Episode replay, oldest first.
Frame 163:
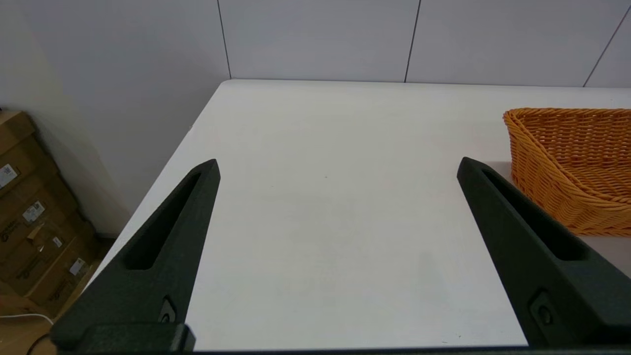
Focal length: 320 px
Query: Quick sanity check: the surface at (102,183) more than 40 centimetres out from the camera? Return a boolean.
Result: true
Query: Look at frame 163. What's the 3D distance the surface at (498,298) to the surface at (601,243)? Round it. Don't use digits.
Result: sixteen centimetres
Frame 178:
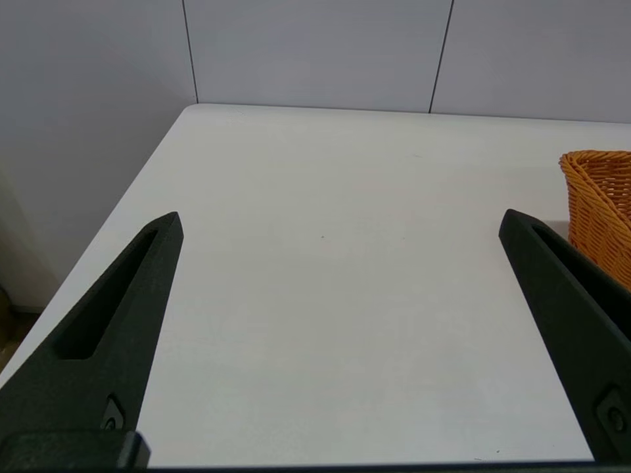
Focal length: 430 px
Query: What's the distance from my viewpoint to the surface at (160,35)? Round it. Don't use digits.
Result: sixty-four centimetres
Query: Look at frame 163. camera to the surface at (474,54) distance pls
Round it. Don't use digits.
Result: sixty-seven centimetres
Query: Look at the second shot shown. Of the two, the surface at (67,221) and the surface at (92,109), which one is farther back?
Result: the surface at (67,221)
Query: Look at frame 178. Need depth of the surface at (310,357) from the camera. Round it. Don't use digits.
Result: thirty-four centimetres
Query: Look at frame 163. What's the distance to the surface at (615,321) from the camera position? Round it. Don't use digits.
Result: six centimetres
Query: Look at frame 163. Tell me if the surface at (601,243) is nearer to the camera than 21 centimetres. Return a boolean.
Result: false
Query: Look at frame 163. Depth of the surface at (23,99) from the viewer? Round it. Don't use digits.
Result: eighty-three centimetres
